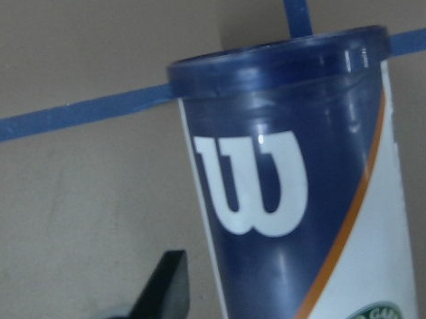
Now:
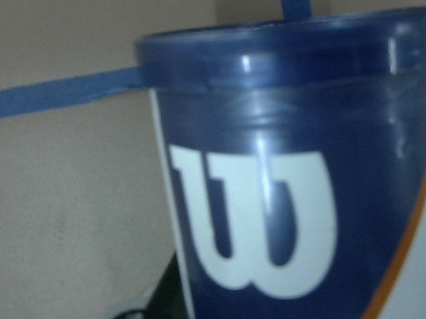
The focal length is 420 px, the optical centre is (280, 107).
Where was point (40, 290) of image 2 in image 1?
[98, 269]
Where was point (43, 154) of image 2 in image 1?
[102, 154]
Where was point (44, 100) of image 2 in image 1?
[103, 111]
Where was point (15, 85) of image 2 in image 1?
[80, 100]
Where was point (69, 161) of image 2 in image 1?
[123, 159]
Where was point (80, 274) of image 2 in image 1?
[131, 254]
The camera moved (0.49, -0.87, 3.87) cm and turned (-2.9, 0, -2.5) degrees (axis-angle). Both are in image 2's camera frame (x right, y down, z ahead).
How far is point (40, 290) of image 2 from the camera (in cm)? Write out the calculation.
In image 1: (98, 269)
Lens distortion: small
With the camera's turn undone = (98, 269) rotated by (2.9, 0, 2.5) degrees = (95, 237)
Shift in x = 95 - 40 = 55 px
Pixels from centre = 95 - 280 = -185 px
Depth = (focal length * move right - pixels from centre * move ahead) / shift = (420 * 0.49 - (-185) * 3.87) / 55 = (205.8 - (-715.95)) / 55 = 921.75 / 55 = 16.8 cm
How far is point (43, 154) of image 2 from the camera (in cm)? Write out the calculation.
In image 1: (102, 154)
Lens distortion: small
With the camera's turn undone = (102, 154) rotated by (2.9, 0, 2.5) degrees = (101, 125)
Shift in x = 101 - 43 = 58 px
Pixels from centre = 101 - 280 = -179 px
Depth = (focal length * move right - pixels from centre * move ahead) / shift = (420 * 0.49 - (-179) * 3.87) / 58 = (205.8 - (-692.73)) / 58 = 898.53 / 58 = 15.5 cm
